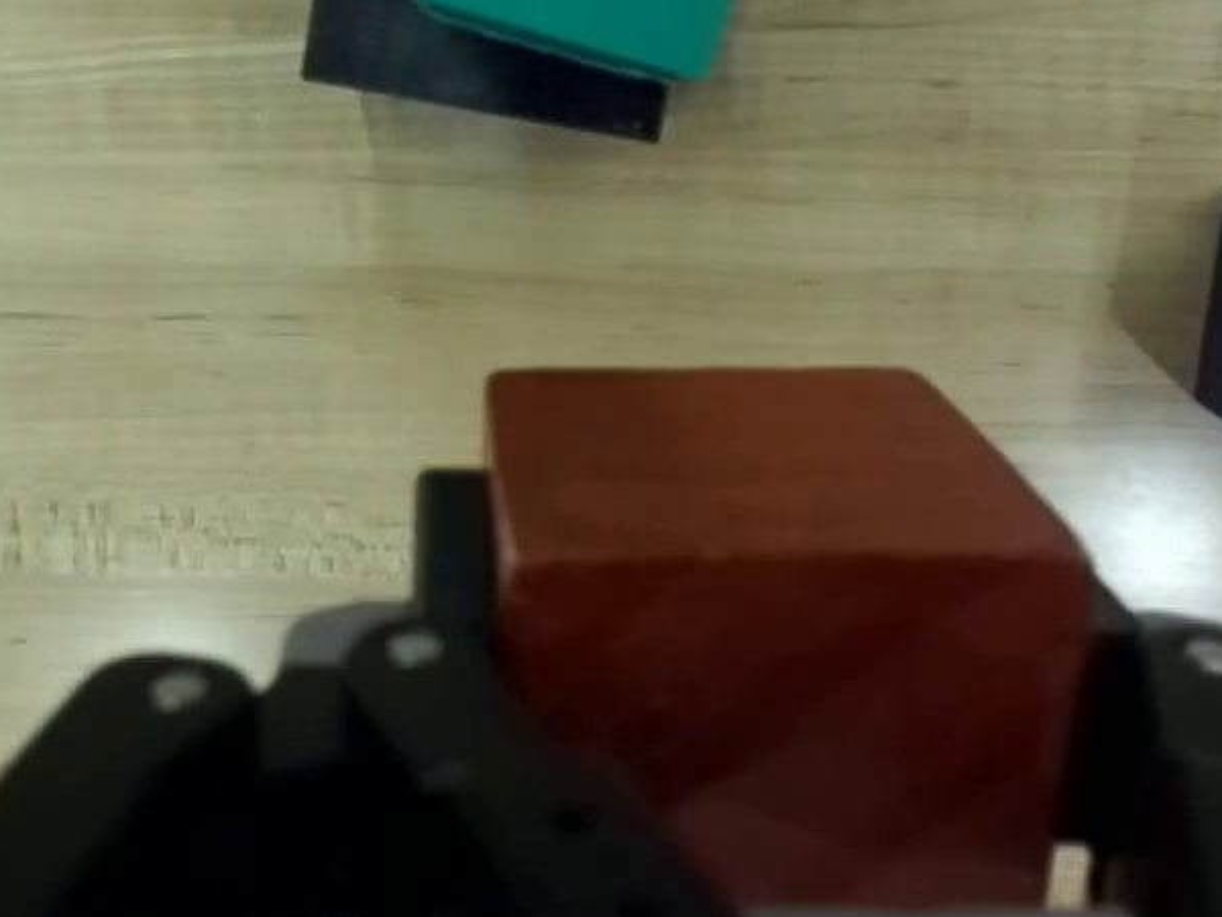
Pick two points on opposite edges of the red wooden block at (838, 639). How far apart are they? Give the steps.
Real size ≈ 5.1 cm
Edges: (502, 639), (1088, 639)
Apparent size = 1088 − 502 = 586 px
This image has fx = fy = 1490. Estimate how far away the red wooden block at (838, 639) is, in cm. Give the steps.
Distance = focal length × real size / apparent size = 1490 × 5.1 / 586 = 13.0 cm
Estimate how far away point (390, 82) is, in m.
0.27
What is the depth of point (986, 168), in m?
0.33
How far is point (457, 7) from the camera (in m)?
0.22
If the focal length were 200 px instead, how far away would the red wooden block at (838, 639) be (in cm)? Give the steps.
Distance = focal length × real size / apparent size = 200 × 5.1 / 586 = 1.7 cm
